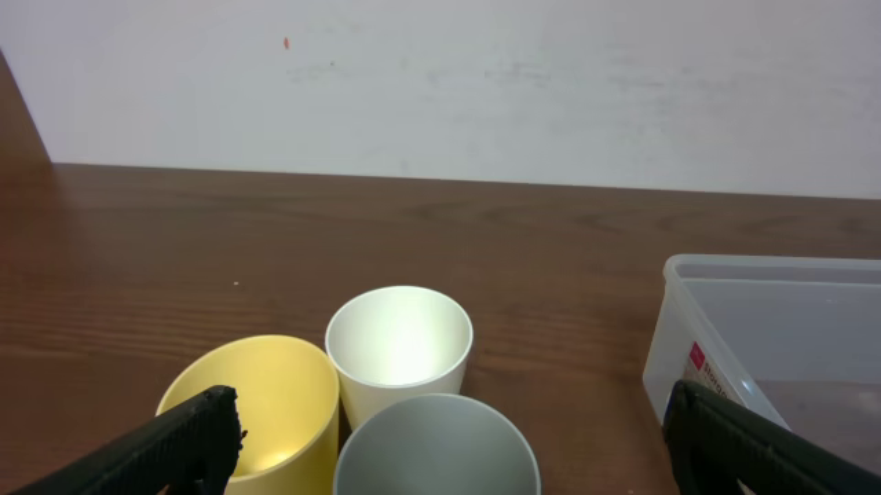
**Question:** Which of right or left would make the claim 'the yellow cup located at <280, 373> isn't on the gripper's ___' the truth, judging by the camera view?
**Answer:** Right.

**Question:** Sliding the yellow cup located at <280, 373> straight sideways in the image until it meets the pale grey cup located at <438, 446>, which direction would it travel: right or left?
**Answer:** Right.

